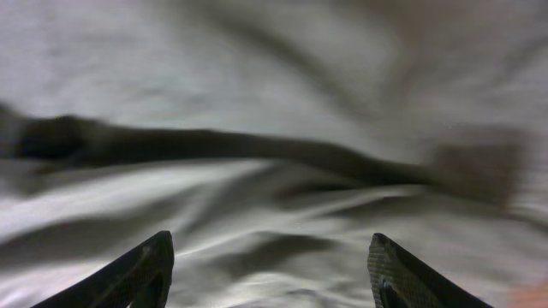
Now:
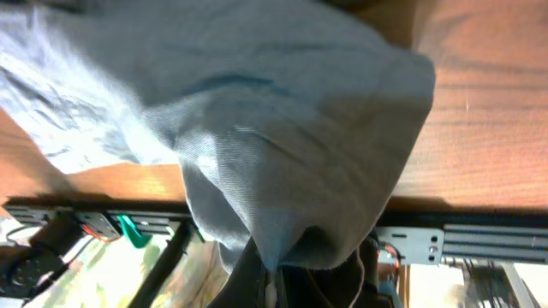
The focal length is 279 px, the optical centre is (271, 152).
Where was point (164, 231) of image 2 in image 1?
out of view
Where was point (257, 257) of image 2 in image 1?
on the gripper
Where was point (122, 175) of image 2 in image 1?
out of view
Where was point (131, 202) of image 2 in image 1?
out of view
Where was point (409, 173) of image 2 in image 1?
out of view
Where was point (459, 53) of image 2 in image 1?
out of view
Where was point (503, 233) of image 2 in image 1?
out of view
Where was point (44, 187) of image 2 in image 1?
out of view
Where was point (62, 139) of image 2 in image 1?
out of view
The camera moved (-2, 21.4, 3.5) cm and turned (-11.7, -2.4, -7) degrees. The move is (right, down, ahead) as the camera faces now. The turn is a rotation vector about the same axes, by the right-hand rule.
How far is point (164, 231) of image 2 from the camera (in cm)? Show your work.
Same point in image 1: out of view, so can't triangulate
Depth by eye ~ 46.4 cm
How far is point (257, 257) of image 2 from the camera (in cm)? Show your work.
Same point in image 1: it moves with the camera, so can't triangulate
Depth by eye ~ 7.4 cm
